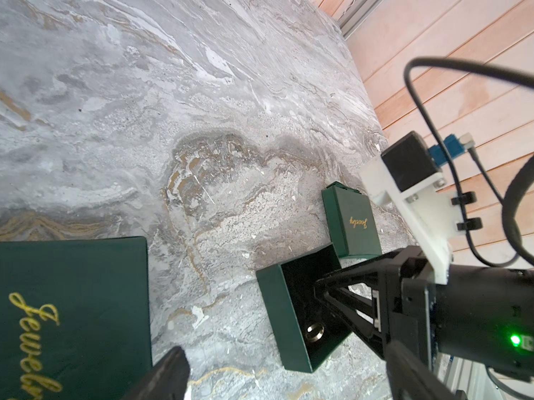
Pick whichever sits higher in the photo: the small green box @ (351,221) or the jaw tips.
the small green box @ (351,221)
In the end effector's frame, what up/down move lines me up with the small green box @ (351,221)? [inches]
down: 2.0 inches
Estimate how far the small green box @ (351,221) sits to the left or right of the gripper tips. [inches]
right: 3.2 inches
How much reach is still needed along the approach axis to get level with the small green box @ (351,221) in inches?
8.0 inches
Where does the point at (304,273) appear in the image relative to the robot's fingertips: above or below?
above
